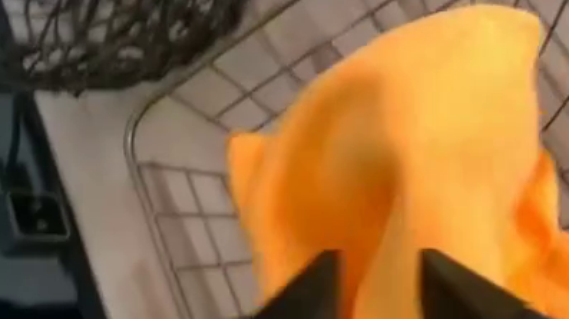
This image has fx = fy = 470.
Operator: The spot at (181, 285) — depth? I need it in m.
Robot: 0.360
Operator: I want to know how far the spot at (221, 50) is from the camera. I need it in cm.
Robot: 38.8
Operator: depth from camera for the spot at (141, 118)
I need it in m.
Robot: 0.415
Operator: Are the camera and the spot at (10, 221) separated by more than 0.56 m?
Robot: nope
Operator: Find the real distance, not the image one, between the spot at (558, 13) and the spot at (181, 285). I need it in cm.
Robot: 32.3
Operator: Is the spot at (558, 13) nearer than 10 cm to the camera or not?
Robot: nope
